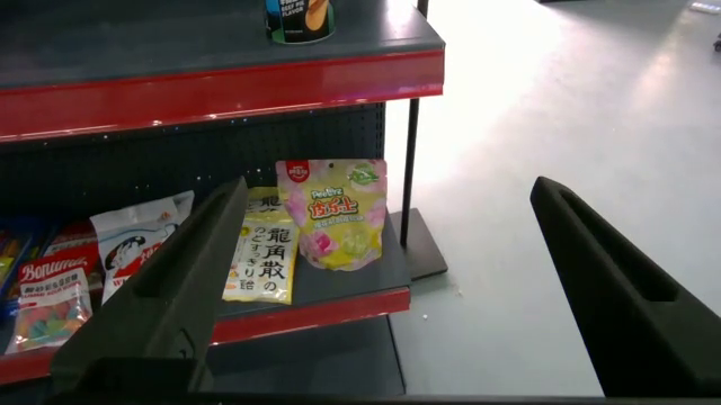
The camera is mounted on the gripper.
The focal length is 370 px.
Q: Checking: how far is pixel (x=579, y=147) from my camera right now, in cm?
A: Roughly 177.3 cm.
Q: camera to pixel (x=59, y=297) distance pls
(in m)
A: About 0.600 m from the camera.
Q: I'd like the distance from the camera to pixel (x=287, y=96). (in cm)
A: 32.0 cm.
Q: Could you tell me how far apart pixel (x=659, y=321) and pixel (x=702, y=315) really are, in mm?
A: It comes to 10 mm.
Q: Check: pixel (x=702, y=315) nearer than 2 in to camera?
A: no
